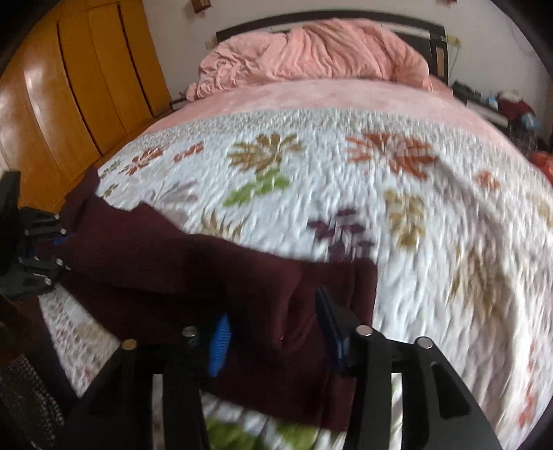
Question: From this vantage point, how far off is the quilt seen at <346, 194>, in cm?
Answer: 23.1

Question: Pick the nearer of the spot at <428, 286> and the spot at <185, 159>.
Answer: spot at <428, 286>

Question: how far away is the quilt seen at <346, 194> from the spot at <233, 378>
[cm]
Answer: 21.3

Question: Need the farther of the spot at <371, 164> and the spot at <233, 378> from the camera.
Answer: spot at <371, 164>

